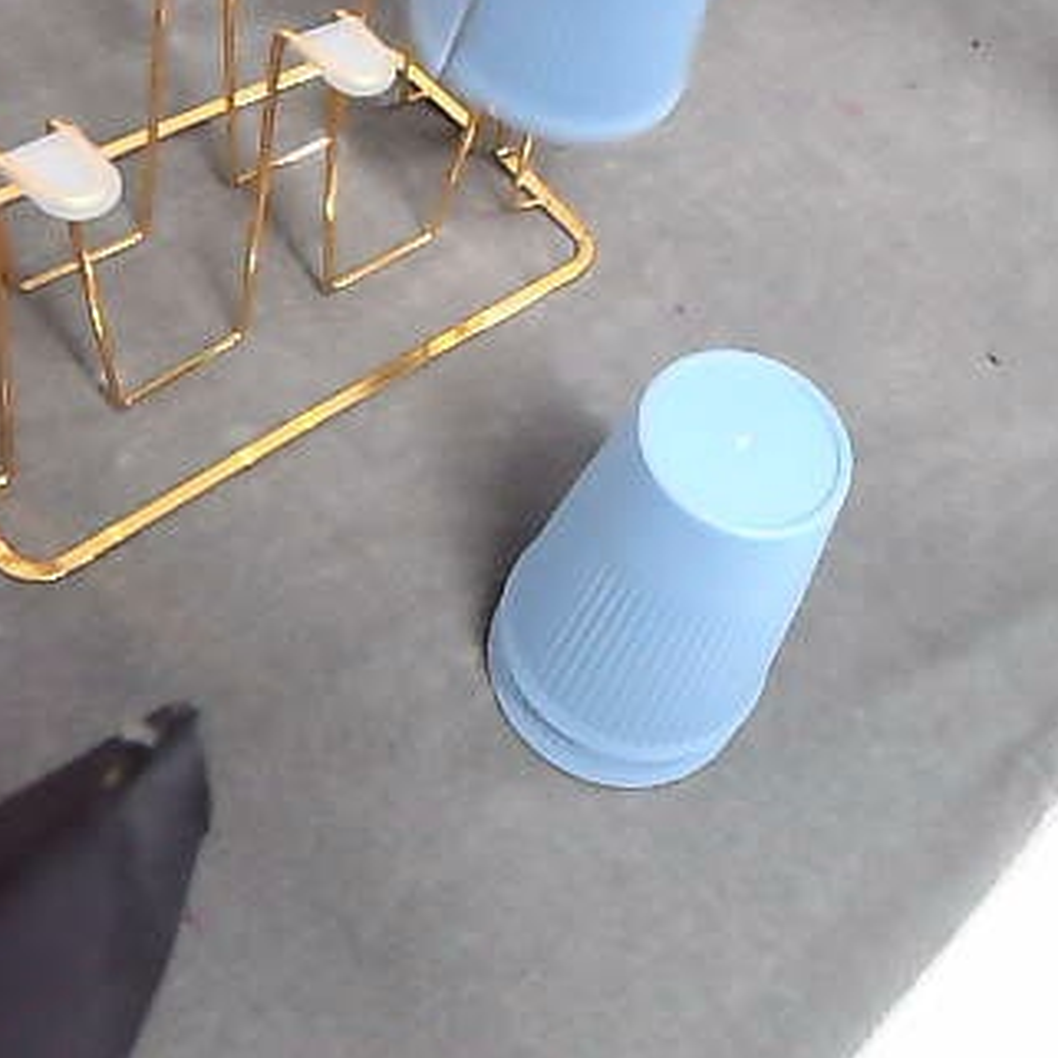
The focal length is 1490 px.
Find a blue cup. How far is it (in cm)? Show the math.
Pixel: (644, 617)
Endpoints: (572, 492), (779, 645)
Size in the image = sqrt((779 - 572)^2 + (645 - 492)^2) = 257 px
Actual size: about 7.0 cm
Distance = focal length * actual size / size in the image = 1490 * 7.0 / 257 = 40.6 cm
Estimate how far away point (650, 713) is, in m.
0.415
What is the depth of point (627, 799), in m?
0.447
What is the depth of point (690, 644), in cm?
38.9
